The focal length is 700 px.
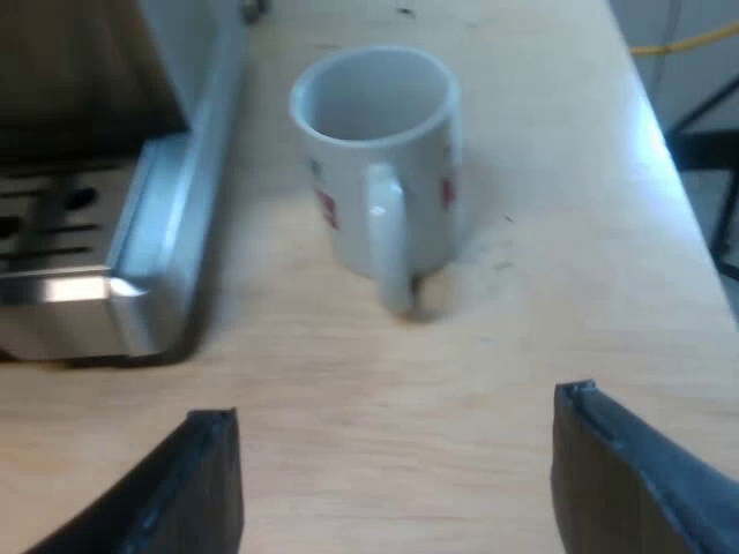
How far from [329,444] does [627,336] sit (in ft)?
0.51

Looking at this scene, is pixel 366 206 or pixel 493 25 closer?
pixel 366 206

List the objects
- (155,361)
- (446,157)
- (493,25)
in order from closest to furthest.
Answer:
1. (446,157)
2. (155,361)
3. (493,25)

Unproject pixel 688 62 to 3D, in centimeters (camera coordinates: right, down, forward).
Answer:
(49.9, -36.8, 115.0)

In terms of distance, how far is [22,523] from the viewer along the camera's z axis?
323 mm

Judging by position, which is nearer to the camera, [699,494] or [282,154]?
[699,494]

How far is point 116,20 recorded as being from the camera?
0.37 metres

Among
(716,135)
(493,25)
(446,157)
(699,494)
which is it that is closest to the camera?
(699,494)

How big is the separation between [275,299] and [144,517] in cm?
31.3

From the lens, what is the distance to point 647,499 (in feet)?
0.28

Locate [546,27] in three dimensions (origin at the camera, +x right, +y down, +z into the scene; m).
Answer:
(0.126, -0.199, 0.538)

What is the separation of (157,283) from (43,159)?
0.427 ft

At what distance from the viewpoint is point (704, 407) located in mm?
320

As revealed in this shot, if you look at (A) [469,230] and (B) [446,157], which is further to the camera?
(A) [469,230]

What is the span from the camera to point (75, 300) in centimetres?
33.7

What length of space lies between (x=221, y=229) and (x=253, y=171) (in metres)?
0.06

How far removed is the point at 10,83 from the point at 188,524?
38.2cm

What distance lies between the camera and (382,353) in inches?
14.18

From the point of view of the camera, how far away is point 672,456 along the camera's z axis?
0.09 meters

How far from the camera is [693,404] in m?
0.32

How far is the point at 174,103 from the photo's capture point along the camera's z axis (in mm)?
408

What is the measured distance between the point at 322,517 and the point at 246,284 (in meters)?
0.15

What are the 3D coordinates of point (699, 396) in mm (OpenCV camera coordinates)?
(146, 49, 325)
